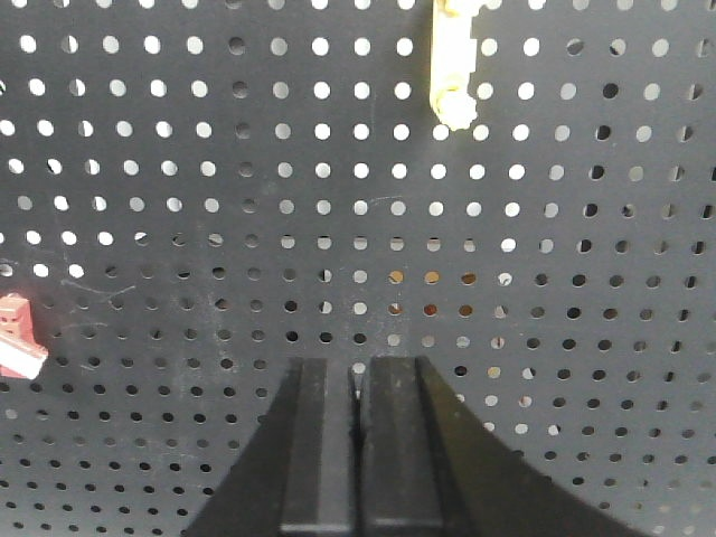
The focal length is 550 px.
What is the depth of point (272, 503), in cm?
7.1
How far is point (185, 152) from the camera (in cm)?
23.5
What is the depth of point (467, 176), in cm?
23.4
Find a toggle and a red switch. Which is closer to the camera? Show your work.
Toggle: pixel (452, 71), depth: about 19.9 cm
Red switch: pixel (17, 337), depth: about 25.5 cm
Depths: 19.9 < 25.5
Closer to the camera: toggle
